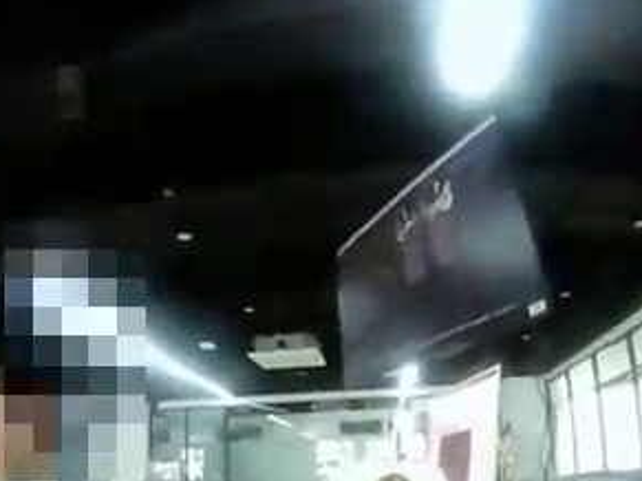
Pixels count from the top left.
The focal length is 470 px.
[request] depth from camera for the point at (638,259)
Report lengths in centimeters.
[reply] ~335.4 cm
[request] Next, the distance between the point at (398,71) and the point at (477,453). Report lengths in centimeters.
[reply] ~194.1 cm
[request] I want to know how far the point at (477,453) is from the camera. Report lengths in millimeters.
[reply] ~643 mm
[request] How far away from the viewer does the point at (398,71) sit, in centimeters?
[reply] ~218.1 cm
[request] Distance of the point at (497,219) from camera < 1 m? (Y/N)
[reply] Y
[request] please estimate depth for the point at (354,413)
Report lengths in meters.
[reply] ~5.131 m
